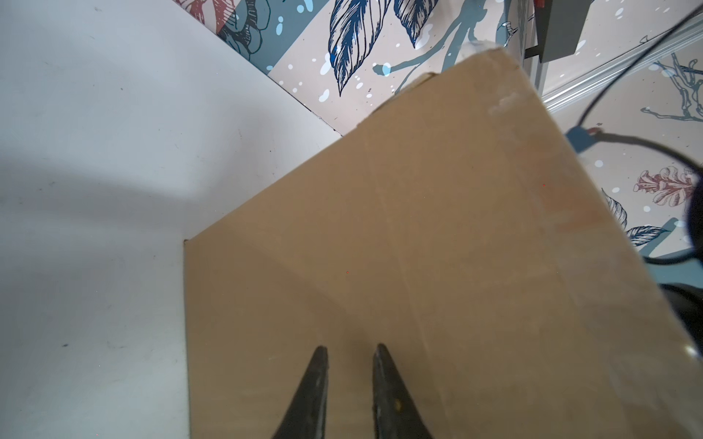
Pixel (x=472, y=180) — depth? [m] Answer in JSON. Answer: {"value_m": 0.097}
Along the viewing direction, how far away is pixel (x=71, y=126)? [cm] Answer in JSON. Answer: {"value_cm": 16.0}
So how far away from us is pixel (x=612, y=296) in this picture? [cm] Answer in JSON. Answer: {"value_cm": 7.3}
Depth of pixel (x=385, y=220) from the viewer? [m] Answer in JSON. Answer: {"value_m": 0.113}
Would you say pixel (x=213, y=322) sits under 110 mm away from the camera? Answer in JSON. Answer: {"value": false}
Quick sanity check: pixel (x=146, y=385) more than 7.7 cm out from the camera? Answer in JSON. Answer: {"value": true}
